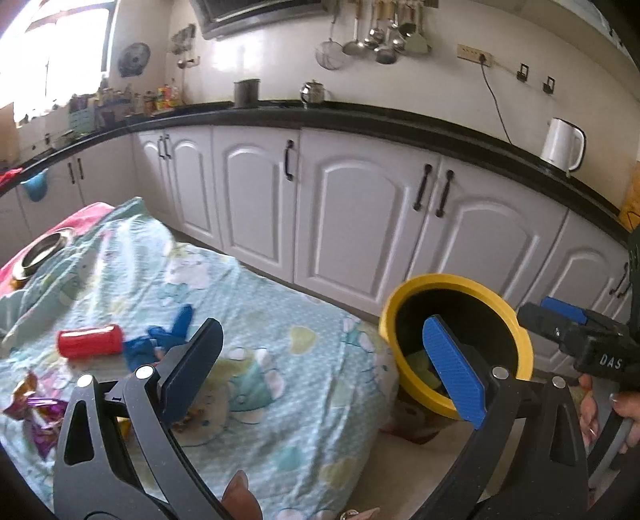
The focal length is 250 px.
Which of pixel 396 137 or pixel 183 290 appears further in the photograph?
pixel 396 137

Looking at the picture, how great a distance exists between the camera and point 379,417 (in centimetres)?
18.5

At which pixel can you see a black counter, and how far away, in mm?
(360, 116), 546 mm

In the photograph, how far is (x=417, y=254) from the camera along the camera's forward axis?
676 millimetres

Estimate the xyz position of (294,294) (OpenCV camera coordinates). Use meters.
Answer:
(-0.031, 0.049, 0.298)

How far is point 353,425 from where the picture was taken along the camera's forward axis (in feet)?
0.543

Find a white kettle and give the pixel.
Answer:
[562,144]

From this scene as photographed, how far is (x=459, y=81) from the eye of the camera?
74.6 centimetres

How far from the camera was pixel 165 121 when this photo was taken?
85.4 centimetres

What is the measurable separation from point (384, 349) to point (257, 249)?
824 millimetres

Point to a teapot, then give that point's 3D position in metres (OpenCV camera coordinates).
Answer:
(314, 92), at (-0.023, -0.743, 0.955)

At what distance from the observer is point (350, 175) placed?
65.5 centimetres

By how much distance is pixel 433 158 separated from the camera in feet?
1.729

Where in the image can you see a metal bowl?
(40, 251)

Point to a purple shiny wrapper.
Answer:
(36, 412)

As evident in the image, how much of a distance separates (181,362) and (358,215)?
2.202 ft

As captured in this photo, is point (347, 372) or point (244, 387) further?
point (347, 372)

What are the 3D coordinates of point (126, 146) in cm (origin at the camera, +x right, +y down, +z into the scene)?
(-117.3, -65.7, 104.6)

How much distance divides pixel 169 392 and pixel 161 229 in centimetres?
39.5

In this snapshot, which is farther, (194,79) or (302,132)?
(194,79)

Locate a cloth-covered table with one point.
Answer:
[260,352]

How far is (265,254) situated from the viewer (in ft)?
3.220

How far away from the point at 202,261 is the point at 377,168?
0.490 meters
